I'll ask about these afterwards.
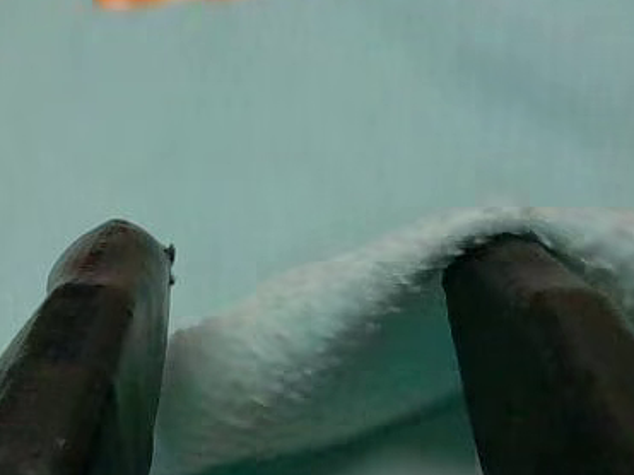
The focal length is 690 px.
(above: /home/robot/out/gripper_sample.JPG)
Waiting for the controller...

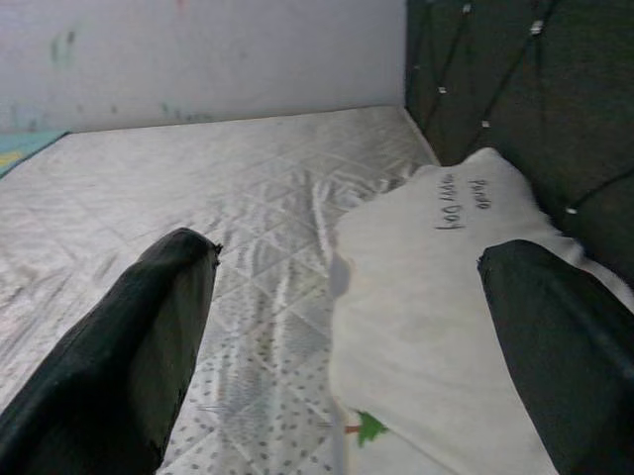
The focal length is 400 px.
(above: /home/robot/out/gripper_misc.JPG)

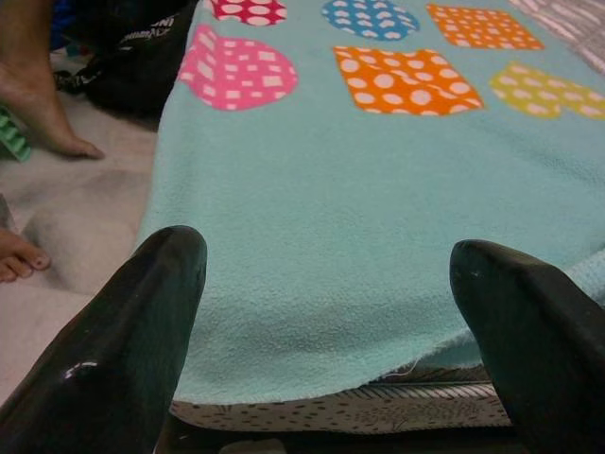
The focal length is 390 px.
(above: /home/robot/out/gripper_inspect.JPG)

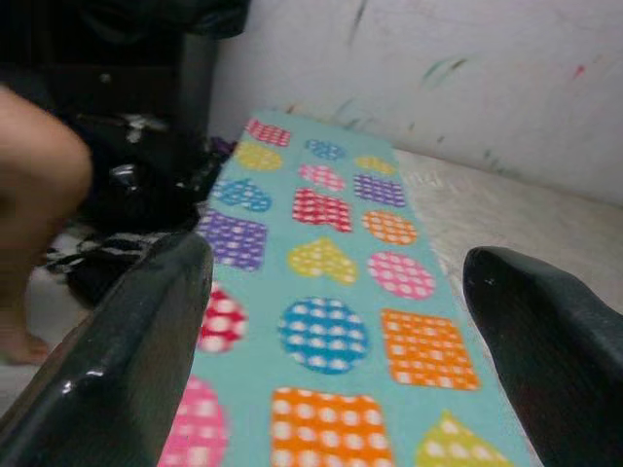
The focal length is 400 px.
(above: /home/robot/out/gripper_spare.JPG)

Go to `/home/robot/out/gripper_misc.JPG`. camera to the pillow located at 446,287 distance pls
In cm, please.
40.1 centimeters or so.
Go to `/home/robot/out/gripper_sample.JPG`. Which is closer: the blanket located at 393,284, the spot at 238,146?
The blanket located at 393,284, by the look of it.
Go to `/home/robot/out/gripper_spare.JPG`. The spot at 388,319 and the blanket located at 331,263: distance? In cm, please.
It's about 14.3 centimeters.
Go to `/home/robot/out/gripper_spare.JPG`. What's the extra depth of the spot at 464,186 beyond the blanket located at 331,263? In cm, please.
51.1 centimeters.
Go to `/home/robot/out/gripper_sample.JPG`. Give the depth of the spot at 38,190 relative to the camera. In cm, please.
18.9 centimeters, roughly.
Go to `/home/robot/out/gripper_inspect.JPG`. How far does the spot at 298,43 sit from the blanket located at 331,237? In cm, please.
Roughly 27.5 centimeters.
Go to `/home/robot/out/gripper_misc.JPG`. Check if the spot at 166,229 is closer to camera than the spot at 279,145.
Yes
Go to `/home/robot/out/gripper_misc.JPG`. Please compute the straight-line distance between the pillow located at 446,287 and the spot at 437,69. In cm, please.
Close to 70.0 centimeters.
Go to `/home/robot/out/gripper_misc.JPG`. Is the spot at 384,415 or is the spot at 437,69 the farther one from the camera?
the spot at 437,69
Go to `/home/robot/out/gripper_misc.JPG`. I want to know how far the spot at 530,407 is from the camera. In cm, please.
It's about 8.5 centimeters away.
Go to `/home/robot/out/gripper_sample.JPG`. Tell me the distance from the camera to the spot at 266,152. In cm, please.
Around 18.1 centimeters.
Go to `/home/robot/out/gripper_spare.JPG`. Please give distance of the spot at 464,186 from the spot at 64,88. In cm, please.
Best guess: 108.8 centimeters.
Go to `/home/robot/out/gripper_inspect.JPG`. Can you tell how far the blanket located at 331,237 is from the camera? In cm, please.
Somewhere near 23.8 centimeters.
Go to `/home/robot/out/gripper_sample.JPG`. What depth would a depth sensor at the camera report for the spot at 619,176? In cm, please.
Roughly 15.2 centimeters from the viewpoint.
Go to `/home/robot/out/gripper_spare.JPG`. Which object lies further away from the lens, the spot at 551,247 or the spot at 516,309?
the spot at 551,247
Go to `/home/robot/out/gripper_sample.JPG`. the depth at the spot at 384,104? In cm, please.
The depth is 18.4 centimeters.
